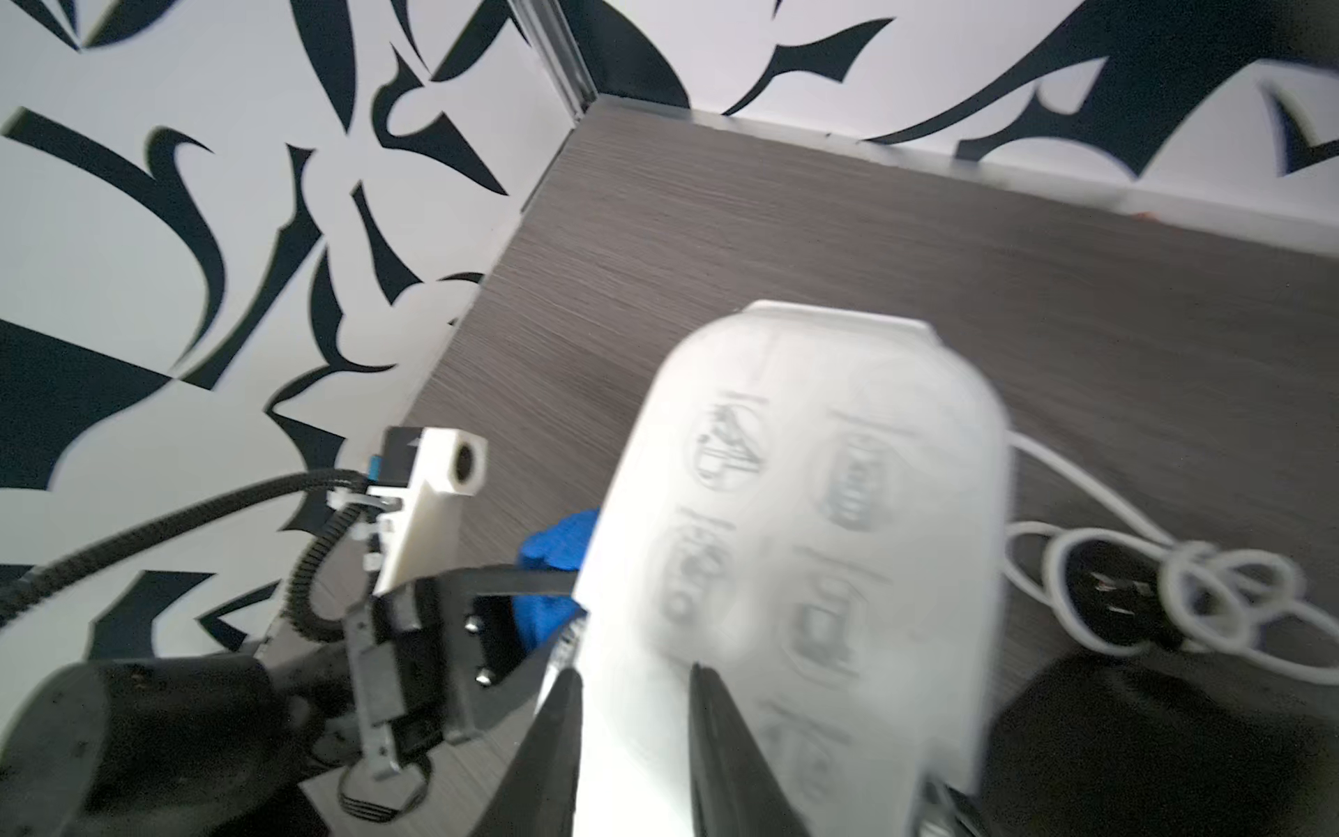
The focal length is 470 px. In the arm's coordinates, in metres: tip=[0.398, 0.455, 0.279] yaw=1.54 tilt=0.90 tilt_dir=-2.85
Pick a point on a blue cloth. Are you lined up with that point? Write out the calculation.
Blue cloth: pixel (555, 608)
Where the gripper would land if lowered straight down: (681, 679)
Error right in the image ≈ -0.085 m
Error up in the image ≈ 0.017 m
Image right, in the arm's axes = (cos(yaw), sin(yaw)) = (cos(1.54), sin(1.54)) = (0.031, 1.000)
Image up, in the arm's axes = (-sin(yaw), cos(yaw)) = (-1.000, 0.031)
Move = error right × image right + error up × image up = -0.085 × (0.031, 1.000) + 0.017 × (-1.000, 0.031) = (-0.020, -0.084) m
Goal = tip + move = (0.398, 0.455) + (-0.020, -0.084) = (0.378, 0.371) m
Distance to move = √((-0.020)² + (-0.084)²) = 0.086 m
Lined up (within 0.02 m)? 0.086 ≥ 0.02, so no
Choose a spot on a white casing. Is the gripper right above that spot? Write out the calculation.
White casing: pixel (797, 545)
Where the gripper would land if lowered straight down: (681, 679)
Error right in the image ≈ 0.029 m
Error up in the image ≈ 0.029 m
Image right, in the arm's axes = (cos(yaw), sin(yaw)) = (cos(1.54), sin(1.54)) = (0.031, 1.000)
Image up, in the arm's axes = (-sin(yaw), cos(yaw)) = (-1.000, 0.031)
Move = error right × image right + error up × image up = 0.029 × (0.031, 1.000) + 0.029 × (-1.000, 0.031) = (-0.028, 0.030) m
Goal = tip + move = (0.398, 0.455) + (-0.028, 0.030) = (0.370, 0.485) m
Distance to move = √((-0.028)² + 0.030²) = 0.041 m
Lined up (within 0.02 m)? 0.041 ≥ 0.02, so no
